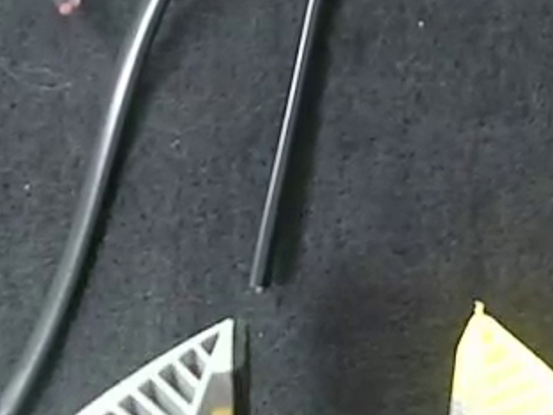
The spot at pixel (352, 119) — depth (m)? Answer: Roughly 0.133 meters.
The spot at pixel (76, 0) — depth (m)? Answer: Roughly 0.133 meters.
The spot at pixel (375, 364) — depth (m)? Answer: Roughly 0.131 meters.
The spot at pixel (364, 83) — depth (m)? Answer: Roughly 0.133 meters.
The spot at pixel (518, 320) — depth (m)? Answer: Roughly 0.126 meters.
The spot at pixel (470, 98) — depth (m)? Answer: Roughly 0.129 meters.
